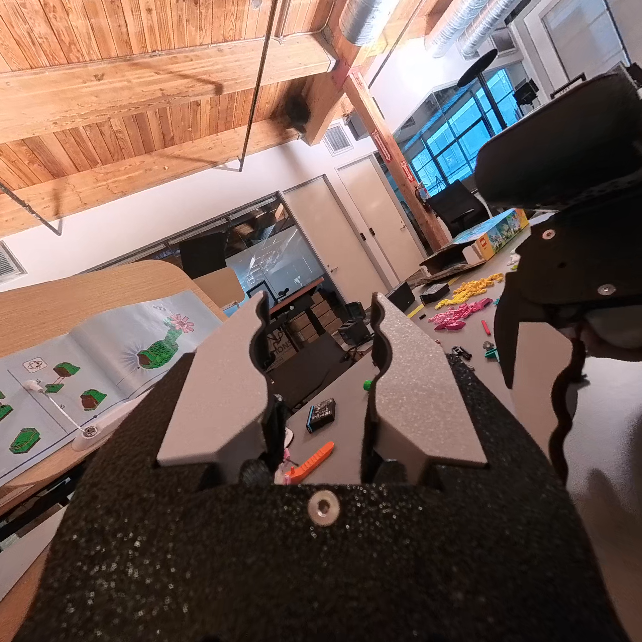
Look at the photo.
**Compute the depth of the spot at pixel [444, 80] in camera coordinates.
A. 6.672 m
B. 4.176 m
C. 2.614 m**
B

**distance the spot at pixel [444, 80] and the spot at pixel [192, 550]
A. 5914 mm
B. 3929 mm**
A

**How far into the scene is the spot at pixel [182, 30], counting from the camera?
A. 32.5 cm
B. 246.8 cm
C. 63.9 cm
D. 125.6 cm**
B

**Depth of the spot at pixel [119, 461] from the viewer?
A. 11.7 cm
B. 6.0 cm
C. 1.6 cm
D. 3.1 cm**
B

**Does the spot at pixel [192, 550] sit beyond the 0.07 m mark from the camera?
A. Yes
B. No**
B

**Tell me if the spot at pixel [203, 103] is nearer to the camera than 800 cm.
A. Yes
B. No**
A

